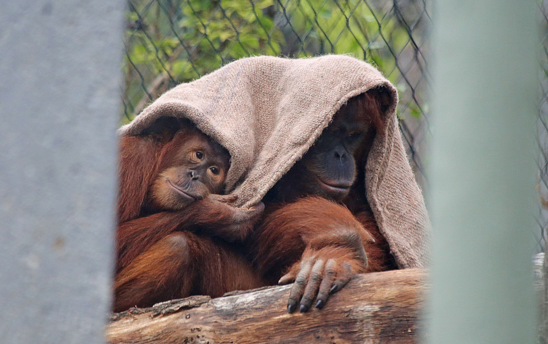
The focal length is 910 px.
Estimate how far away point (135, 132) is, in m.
2.40
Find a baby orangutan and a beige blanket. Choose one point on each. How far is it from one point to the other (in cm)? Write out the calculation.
Baby orangutan: at (178, 219), depth ≈ 223.8 cm
Beige blanket: at (291, 125), depth ≈ 235.8 cm
Offset in the image plane ≈ 36.7 cm
Depth offset = 235.8 - 223.8 = 12.0 cm
Distance = sqrt(offset in the image plane^2 + depth offset^2) = sqrt(36.7^2 + 12.0^2) = 38.6 cm
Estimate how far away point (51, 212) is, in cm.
127.4
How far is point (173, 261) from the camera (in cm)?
216.6
